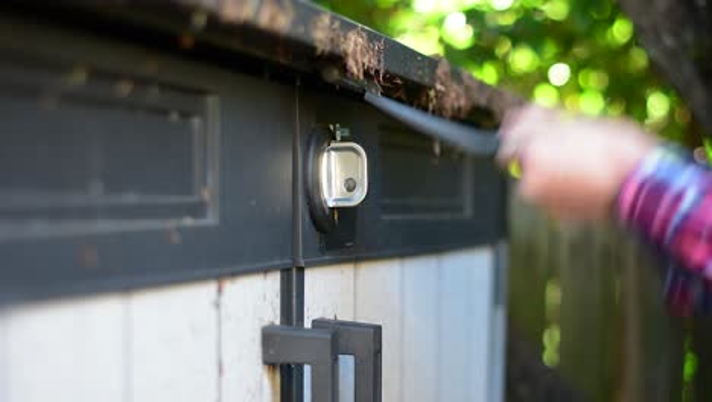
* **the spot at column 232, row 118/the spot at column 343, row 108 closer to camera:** the spot at column 232, row 118
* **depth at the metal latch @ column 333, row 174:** 1.152m
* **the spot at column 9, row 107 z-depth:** 0.834m
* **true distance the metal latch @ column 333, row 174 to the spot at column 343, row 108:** 0.091m
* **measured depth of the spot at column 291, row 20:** 0.949m
